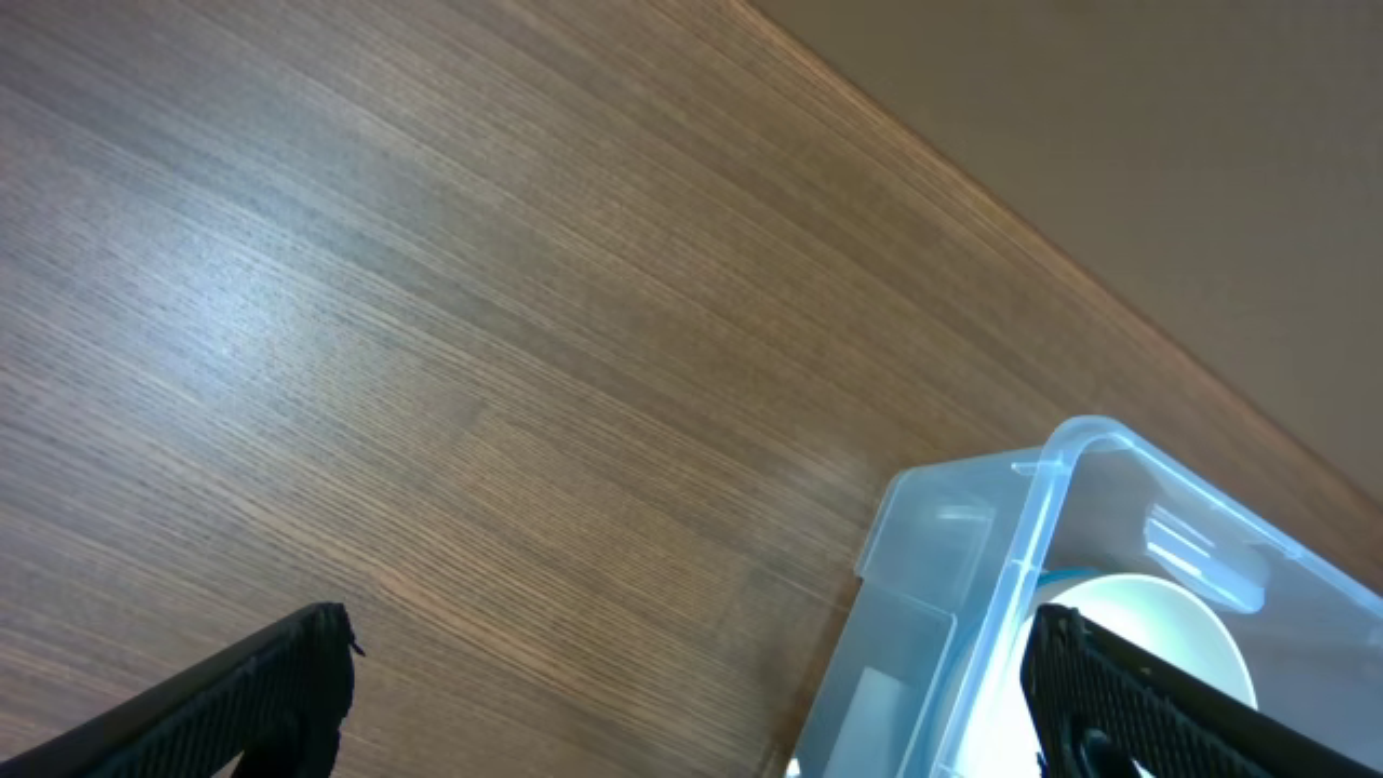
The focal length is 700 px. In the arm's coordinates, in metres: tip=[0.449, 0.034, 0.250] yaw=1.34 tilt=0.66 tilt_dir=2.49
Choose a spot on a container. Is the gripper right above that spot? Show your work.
Container: pixel (1088, 504)
Where the gripper would land: (525, 529)
Offset right in the image ≈ 0.255 m
Offset up in the image ≈ 0.015 m
Image right, in the arm's axes = (cos(yaw), sin(yaw)) = (cos(1.34), sin(1.34)) = (0.229, 0.973)
Image up, in the arm's axes = (-sin(yaw), cos(yaw)) = (-0.973, 0.229)
Move = offset right × image right + offset up × image up = 0.255 × (0.229, 0.973) + 0.015 × (-0.973, 0.229) = (0.044, 0.252) m
Target = tip + move = (0.449, 0.034) + (0.044, 0.252) = (0.493, 0.286) m
Distance to move = √(0.044² + 0.252²) = 0.256 m
Lined up (within 0.02 m)? 0.256 ≥ 0.02, so no
